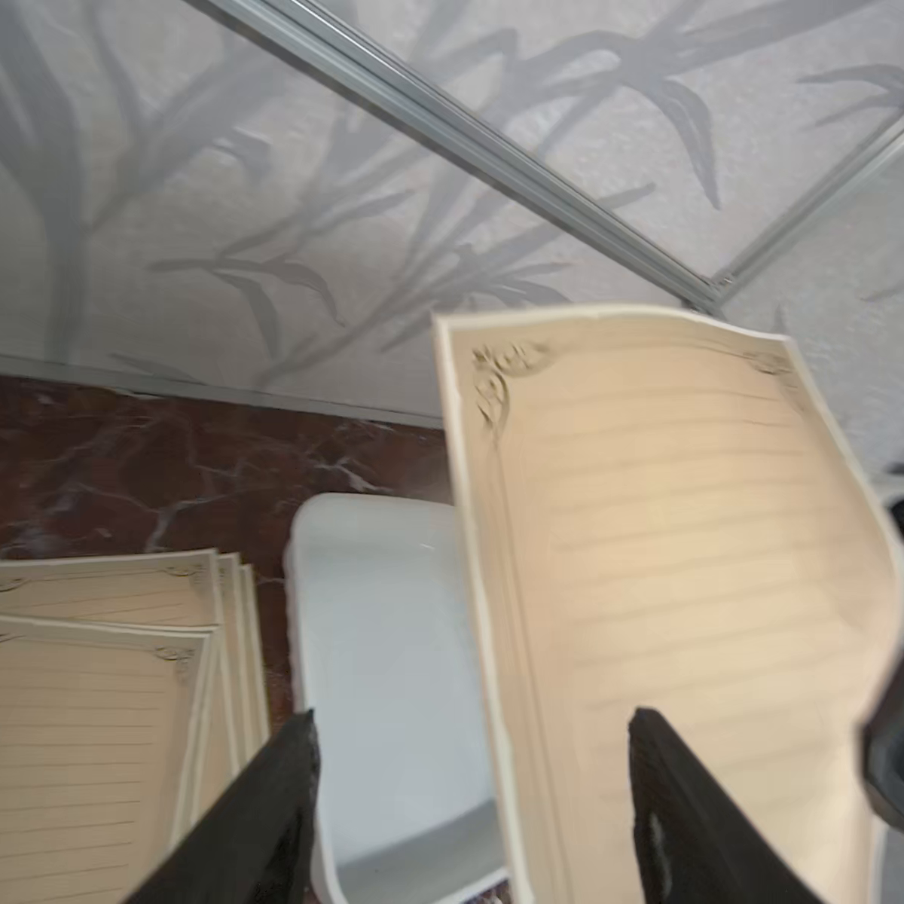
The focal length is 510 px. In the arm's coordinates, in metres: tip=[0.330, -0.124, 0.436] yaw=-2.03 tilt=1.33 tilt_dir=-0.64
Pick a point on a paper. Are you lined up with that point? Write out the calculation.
Paper: at (685, 578)
Where the gripper would land if it went straight down: below the picture
Error right in the picture: about 0.087 m
Error up in the picture: about 0.063 m
Picture right, in the arm's axes = (cos(yaw), sin(yaw)) = (cos(-2.03), sin(-2.03)) = (-0.443, -0.896)
Picture up, in the arm's axes = (-sin(yaw), cos(yaw)) = (0.896, -0.443)
Move = error right * picture right + error up * picture up = 0.087 * (-0.443, -0.896) + 0.063 * (0.896, -0.443) = (0.018, -0.106) m
Target = tip + move = (0.330, -0.124) + (0.018, -0.106) = (0.348, -0.230) m
Distance to move = sqrt(0.018^2 + (-0.106)^2) = 0.108 m
Lined up (within 0.02 m)? 0.108 >= 0.02, so no
